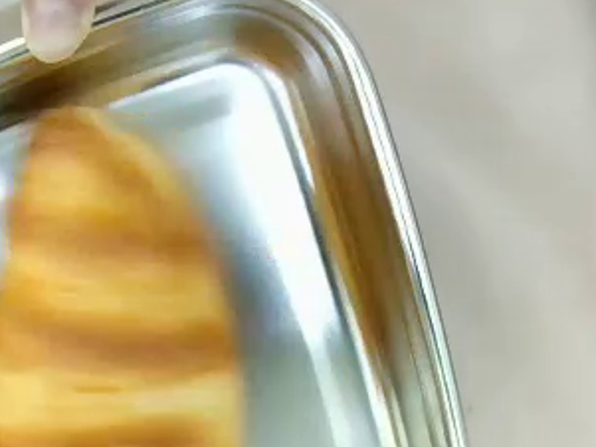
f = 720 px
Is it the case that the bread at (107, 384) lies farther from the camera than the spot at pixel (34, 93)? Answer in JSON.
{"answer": false}
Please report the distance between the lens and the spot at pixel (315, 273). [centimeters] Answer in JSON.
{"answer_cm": 20.9}
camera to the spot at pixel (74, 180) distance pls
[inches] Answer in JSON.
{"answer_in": 5.9}
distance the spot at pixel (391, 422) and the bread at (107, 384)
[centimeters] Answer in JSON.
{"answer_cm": 10.1}
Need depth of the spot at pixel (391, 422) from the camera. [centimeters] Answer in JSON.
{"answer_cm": 21.5}
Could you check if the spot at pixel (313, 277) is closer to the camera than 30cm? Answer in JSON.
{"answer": true}
